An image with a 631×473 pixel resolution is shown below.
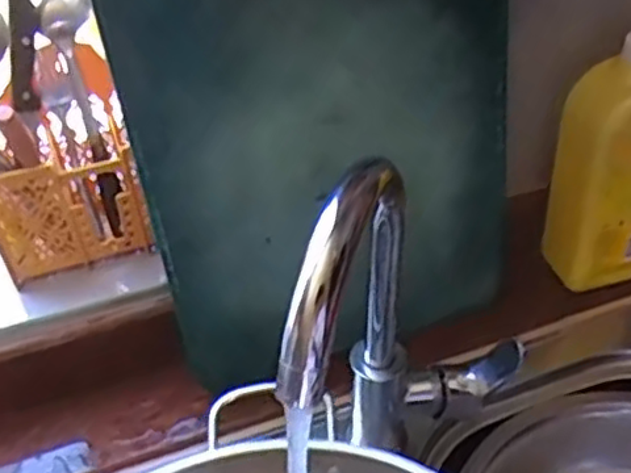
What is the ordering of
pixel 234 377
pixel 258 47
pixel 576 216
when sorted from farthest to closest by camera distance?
pixel 576 216
pixel 234 377
pixel 258 47

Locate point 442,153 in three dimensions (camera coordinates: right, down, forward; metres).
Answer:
(0.106, -0.070, 0.637)

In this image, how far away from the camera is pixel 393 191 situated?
0.445m

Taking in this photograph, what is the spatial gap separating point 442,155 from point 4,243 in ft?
1.215

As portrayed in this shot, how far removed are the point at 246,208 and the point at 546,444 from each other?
34.5 cm

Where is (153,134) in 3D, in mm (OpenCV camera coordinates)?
(-116, -73, 547)

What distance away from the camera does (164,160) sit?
1.820 ft

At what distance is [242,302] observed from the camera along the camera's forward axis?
0.617 metres

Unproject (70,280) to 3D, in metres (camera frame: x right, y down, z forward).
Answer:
(-0.216, 0.039, 0.679)

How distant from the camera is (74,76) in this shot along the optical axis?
0.642 meters

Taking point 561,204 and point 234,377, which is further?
point 561,204

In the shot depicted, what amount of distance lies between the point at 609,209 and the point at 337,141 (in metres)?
0.265

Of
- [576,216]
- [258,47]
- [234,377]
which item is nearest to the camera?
[258,47]

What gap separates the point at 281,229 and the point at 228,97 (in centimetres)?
11.4

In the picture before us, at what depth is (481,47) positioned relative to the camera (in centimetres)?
60.2

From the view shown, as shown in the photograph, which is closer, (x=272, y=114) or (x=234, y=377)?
(x=272, y=114)

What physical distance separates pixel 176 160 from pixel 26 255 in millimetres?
184

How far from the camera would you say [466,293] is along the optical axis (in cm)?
69.1

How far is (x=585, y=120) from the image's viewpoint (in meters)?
0.646

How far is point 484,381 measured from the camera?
0.602 metres

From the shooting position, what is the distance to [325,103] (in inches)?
23.25

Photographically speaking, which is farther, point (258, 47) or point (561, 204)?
point (561, 204)

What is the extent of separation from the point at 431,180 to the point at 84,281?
1.044ft
